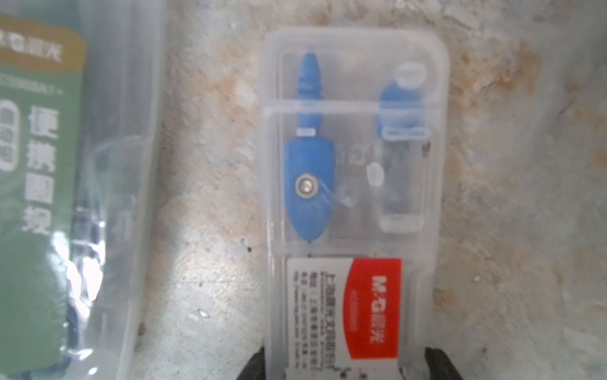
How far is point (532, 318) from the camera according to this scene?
93mm

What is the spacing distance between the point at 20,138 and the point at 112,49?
1.15 inches

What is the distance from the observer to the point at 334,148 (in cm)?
8.4

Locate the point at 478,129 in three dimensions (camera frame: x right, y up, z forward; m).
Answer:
(0.049, 0.015, 0.085)

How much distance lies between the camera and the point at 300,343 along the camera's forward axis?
80 mm

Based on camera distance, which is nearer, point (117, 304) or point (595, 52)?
point (595, 52)

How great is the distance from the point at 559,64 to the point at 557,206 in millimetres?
37

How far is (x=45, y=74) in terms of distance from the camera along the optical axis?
0.284 ft

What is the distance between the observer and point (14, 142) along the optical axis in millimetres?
89

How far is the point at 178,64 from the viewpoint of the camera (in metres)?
0.088

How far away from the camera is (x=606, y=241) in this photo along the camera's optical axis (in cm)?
8.6

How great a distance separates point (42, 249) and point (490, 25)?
128 millimetres

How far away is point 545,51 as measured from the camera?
0.259 ft

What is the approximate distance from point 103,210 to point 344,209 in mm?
63

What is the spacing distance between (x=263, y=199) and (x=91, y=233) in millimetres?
45

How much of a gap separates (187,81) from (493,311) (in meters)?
0.105

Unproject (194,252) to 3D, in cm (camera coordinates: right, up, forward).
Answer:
(-2.9, -1.6, 9.8)

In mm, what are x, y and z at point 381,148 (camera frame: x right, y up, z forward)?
(21, 10, 85)

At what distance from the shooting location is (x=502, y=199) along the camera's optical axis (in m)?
0.087
